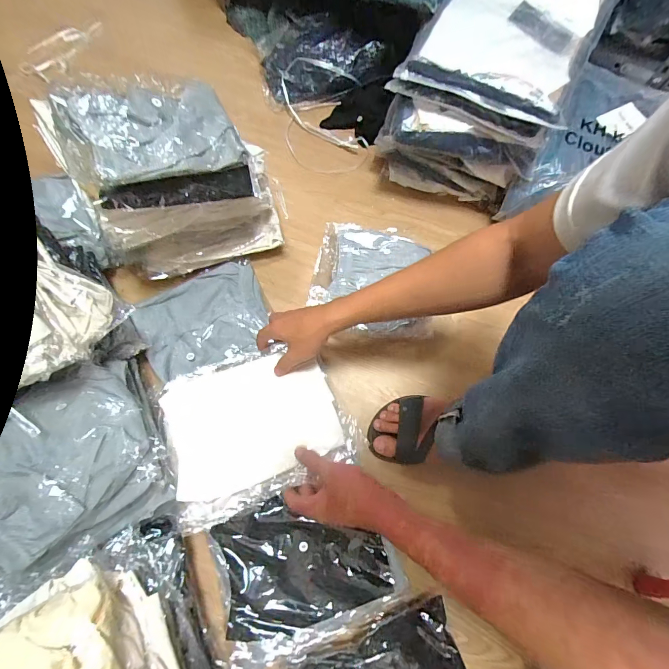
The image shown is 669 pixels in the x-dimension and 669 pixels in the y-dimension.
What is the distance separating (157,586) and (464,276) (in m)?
0.51

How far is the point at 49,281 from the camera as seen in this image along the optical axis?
1.456 feet

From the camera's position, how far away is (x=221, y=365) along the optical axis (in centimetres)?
59.1

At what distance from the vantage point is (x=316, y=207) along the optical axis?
2.423 ft

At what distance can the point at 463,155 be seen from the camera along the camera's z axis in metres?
0.62

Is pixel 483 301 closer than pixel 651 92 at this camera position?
Yes

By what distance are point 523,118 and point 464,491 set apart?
0.58 meters

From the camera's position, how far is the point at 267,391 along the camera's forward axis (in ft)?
1.84

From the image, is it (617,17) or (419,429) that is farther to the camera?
(617,17)

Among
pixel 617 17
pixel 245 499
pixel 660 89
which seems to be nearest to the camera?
pixel 245 499

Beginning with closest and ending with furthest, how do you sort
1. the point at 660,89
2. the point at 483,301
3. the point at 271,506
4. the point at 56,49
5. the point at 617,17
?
the point at 483,301 → the point at 271,506 → the point at 617,17 → the point at 660,89 → the point at 56,49

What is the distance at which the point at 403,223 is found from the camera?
2.407 ft

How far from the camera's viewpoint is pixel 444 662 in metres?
0.46

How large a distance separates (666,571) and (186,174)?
0.90m

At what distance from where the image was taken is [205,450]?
0.52 meters

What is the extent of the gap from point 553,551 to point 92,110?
906mm

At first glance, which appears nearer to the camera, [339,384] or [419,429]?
[419,429]

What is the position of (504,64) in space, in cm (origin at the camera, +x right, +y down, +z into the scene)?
(25.4, -40.3, 53.7)

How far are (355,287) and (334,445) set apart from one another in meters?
0.27

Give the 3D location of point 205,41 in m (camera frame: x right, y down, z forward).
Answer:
(-0.304, -0.691, 0.848)

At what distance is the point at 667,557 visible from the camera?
1.777 ft

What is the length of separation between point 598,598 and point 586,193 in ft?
0.96

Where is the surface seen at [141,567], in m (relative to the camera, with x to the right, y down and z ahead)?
(-0.230, 0.278, 0.431)
